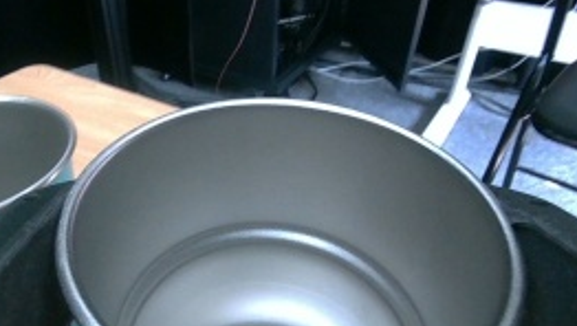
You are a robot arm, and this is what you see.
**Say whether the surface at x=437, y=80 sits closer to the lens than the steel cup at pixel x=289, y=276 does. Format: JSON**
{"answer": false}

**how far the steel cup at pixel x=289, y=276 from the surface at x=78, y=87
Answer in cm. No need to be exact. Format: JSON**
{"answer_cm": 51}

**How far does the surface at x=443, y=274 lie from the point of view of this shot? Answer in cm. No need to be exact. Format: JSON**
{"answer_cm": 10}

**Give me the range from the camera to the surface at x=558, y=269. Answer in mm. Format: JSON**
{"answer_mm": 76}

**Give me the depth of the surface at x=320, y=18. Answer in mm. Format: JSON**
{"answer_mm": 1978}

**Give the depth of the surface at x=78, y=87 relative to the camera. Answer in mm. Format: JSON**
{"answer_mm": 550}

